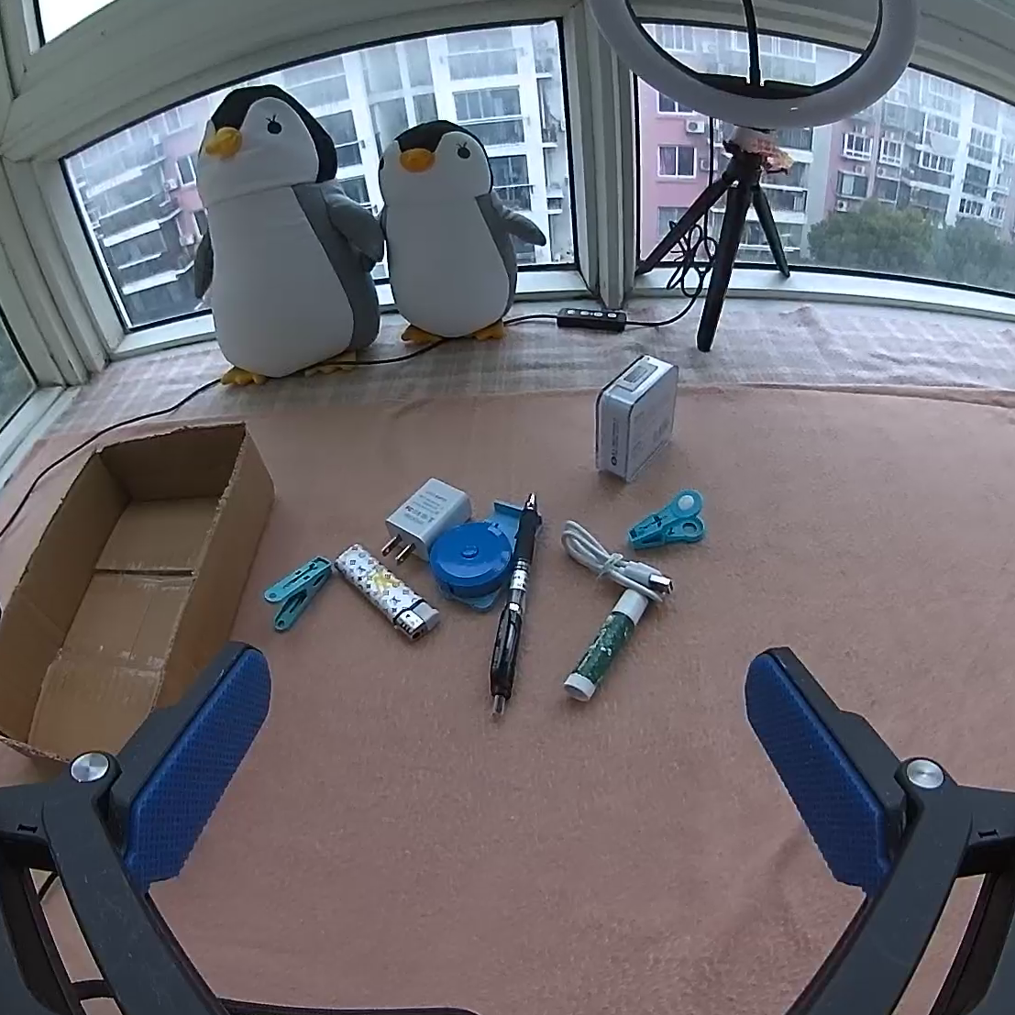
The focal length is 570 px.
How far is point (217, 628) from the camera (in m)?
0.309
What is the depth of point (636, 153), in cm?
49.6
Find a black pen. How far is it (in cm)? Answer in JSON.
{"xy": [510, 627], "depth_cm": 30.6}
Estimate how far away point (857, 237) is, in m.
0.560
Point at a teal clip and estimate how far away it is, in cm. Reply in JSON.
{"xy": [673, 524], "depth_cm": 34.0}
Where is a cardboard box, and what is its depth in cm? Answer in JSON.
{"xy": [632, 413], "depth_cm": 34.9}
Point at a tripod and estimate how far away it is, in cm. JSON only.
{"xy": [739, 181], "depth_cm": 44.5}
